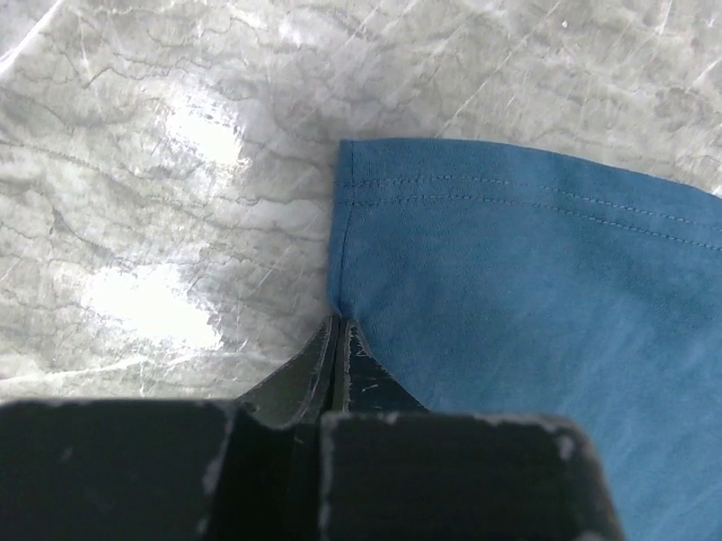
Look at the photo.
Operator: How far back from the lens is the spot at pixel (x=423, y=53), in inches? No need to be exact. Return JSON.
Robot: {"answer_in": 5}
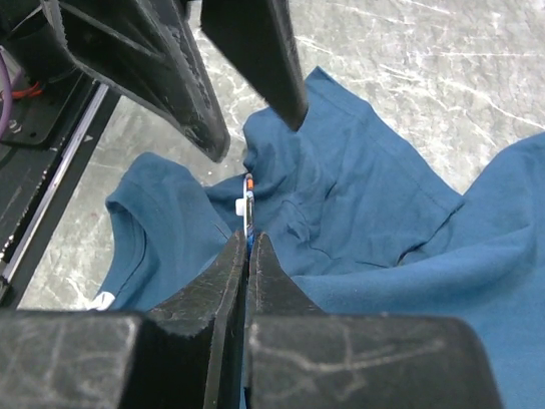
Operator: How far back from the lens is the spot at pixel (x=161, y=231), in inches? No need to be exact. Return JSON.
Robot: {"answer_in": 12}
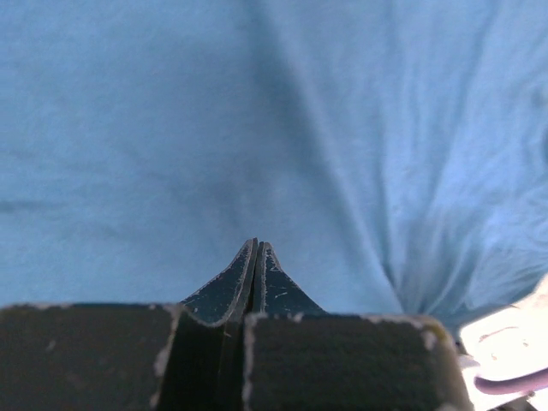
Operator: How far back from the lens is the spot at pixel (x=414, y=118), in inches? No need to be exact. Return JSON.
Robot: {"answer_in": 9}
